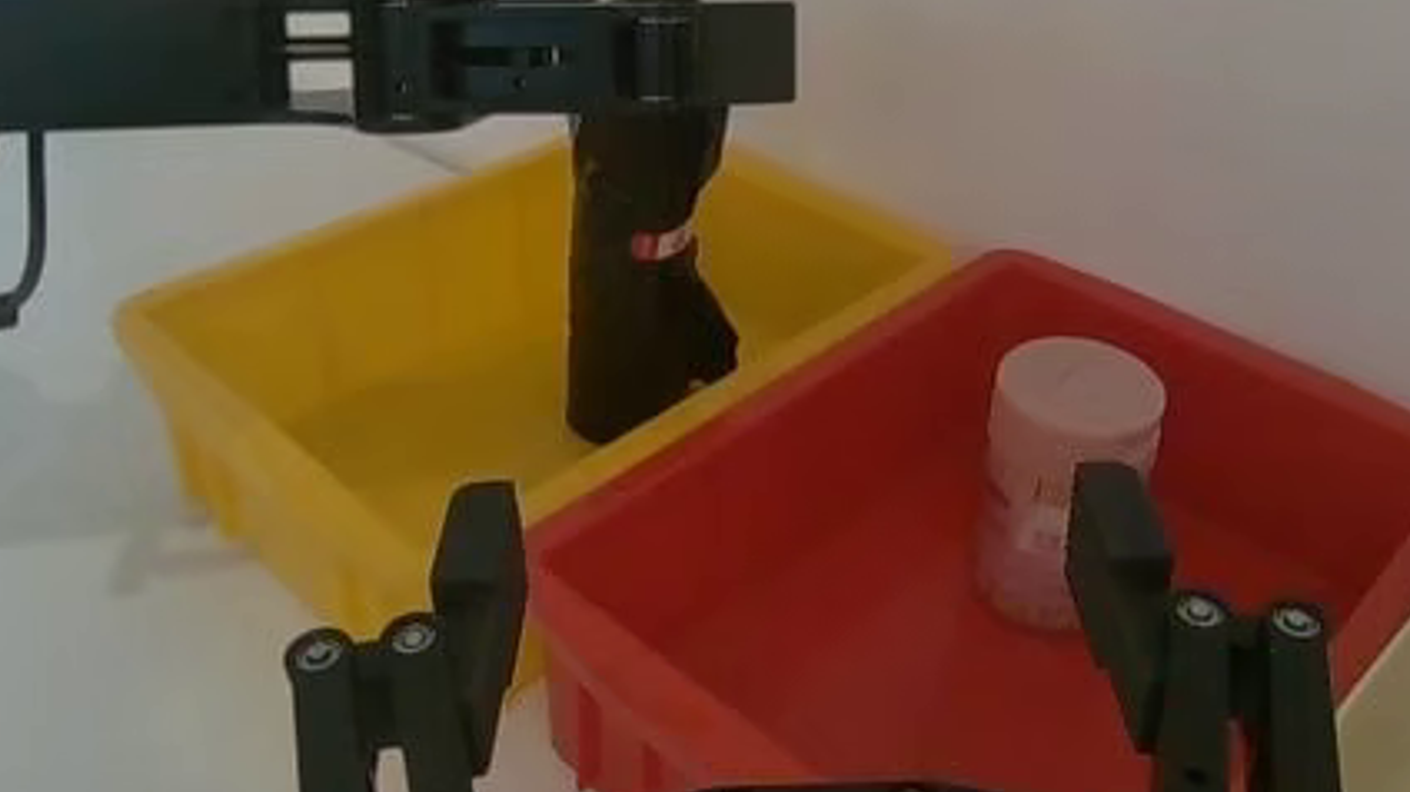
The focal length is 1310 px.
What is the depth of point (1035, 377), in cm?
39.0
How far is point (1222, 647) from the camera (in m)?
0.145
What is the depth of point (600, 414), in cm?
47.3
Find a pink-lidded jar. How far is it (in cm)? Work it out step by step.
Position in the image: (1075, 397)
Opposite edges: (1046, 626), (1087, 339)
Size in pixels = sqrt((1087 - 1046)^2 + (626 - 339)^2) = 290 px
True size: about 9.0 cm
Distance from the camera = focal length * true size / size in pixels = 1310 * 9.0 / 290 = 40.7 cm
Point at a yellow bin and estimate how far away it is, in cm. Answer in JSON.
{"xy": [350, 371], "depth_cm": 49.6}
